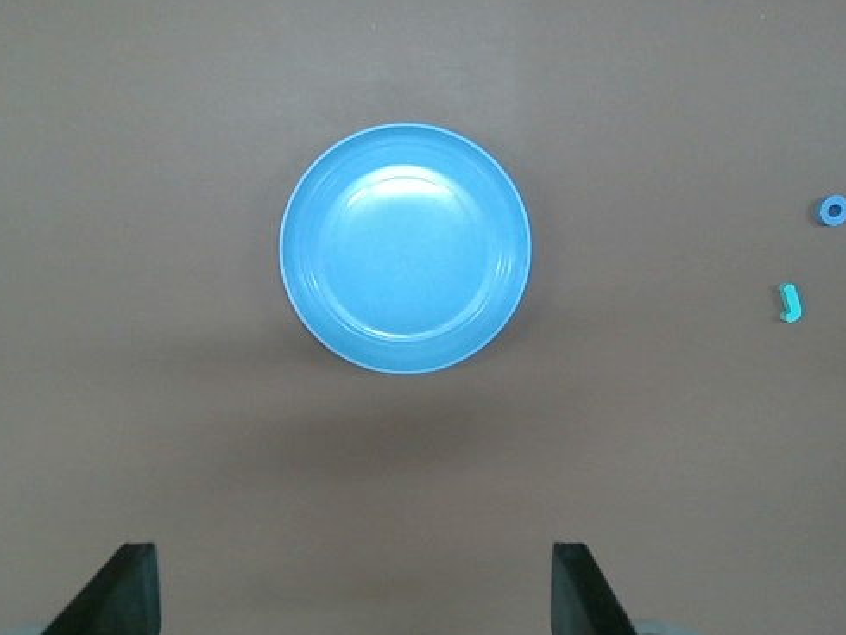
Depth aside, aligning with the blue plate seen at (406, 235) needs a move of 16 mm to the right and 84 mm up.
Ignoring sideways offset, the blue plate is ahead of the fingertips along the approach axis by 384 mm.
